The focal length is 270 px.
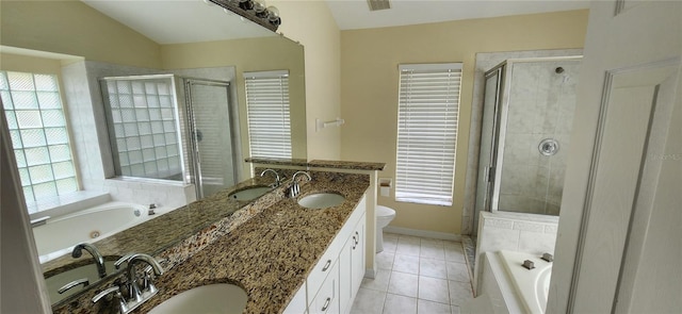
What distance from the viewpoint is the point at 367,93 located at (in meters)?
3.10

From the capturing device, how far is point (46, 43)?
2.38 ft

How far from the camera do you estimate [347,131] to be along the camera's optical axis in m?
3.25

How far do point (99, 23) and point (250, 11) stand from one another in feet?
2.74

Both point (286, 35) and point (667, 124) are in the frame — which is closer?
point (667, 124)

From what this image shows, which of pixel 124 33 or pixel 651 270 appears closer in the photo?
pixel 651 270

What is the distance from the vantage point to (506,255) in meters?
2.02

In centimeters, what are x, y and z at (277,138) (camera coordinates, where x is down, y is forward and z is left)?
(-14, 203, 47)

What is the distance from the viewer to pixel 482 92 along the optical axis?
9.11ft

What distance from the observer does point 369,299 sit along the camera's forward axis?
2219mm

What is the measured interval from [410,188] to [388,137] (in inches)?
26.5

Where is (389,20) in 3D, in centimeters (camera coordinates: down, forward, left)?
(-141, 282, -50)

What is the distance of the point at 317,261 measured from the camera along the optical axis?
1.17 m

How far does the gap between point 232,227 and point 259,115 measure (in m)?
0.73

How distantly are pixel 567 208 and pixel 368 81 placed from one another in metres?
2.62

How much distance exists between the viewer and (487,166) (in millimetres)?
2676

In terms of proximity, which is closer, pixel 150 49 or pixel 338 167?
pixel 150 49

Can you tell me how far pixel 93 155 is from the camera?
2.73ft

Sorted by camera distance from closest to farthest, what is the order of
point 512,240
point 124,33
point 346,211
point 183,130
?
point 124,33 < point 183,130 < point 346,211 < point 512,240

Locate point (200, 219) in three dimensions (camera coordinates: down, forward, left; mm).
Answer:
(296, 1278, 659)

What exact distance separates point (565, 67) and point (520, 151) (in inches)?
31.5

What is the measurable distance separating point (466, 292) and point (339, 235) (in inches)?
58.0

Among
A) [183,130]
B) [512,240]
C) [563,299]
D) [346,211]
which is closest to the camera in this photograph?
[563,299]
